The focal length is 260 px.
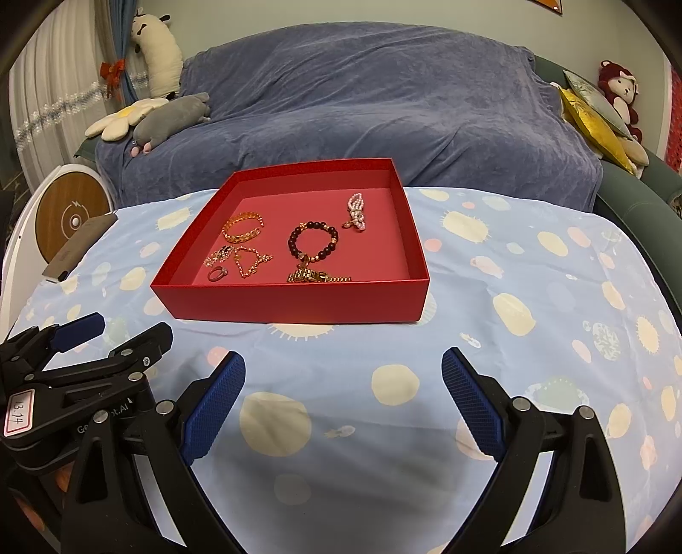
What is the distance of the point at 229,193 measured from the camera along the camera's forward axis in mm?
346

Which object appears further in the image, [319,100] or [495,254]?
[319,100]

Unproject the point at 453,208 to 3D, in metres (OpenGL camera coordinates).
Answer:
(0.160, 0.098, -0.342)

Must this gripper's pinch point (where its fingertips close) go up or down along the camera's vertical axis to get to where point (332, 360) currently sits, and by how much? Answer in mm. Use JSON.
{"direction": "down", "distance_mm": 28}

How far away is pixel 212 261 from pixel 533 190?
95.1 cm

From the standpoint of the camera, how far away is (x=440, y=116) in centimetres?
76.5

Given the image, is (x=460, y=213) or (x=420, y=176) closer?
(x=460, y=213)

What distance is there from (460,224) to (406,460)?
10.89 inches

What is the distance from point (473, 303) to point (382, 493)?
0.18m

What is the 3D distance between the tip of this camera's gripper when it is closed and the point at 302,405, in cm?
7.3

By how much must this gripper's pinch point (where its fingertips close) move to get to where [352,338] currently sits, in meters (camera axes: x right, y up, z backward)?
(0.007, -0.013, -0.077)

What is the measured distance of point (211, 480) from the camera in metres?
0.12

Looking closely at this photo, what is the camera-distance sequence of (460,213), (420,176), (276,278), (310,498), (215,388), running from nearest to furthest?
(215,388)
(310,498)
(276,278)
(460,213)
(420,176)

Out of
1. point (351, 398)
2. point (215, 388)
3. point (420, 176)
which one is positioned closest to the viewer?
point (215, 388)

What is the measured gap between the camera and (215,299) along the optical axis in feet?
0.66

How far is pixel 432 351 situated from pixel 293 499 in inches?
5.92

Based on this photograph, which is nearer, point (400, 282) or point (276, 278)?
point (400, 282)

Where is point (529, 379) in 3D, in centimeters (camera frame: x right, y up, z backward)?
(15.3, -8.4, -16.1)

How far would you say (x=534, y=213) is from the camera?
326mm

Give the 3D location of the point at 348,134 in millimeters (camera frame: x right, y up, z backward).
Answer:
(22, 438, -721)

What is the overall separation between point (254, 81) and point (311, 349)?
138.5 centimetres

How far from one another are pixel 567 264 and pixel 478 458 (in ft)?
0.89

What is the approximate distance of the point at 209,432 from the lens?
0.233 ft

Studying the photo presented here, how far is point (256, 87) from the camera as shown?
39.20 inches

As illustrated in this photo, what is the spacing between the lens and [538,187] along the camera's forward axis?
68.0cm

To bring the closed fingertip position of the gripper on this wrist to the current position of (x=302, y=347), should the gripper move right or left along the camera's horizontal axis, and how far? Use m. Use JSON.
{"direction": "left", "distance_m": 0.032}

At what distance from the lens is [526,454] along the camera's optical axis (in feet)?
0.15
